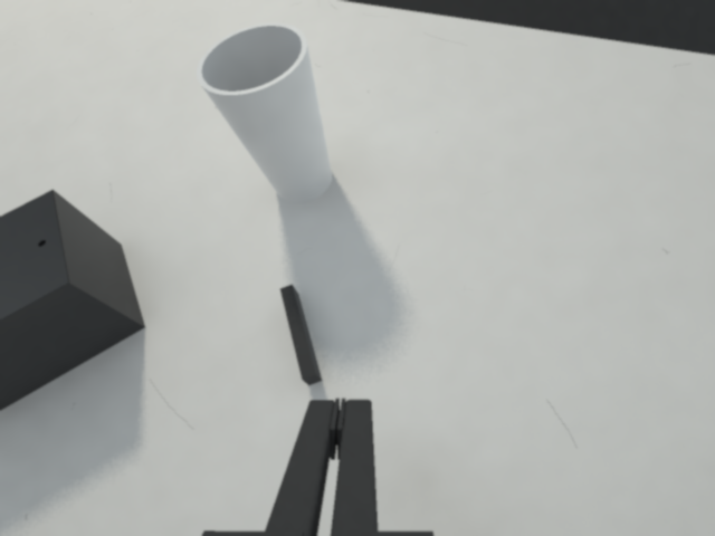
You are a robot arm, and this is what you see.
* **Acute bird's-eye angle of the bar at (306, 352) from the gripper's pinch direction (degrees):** 72 degrees
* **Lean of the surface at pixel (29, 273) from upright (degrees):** 90 degrees
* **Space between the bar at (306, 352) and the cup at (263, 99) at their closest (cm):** 7.5 cm
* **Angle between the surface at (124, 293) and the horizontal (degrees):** 90 degrees
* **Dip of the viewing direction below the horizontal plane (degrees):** 59 degrees
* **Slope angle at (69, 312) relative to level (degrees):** 90 degrees
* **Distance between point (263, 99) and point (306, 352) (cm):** 14.1 cm
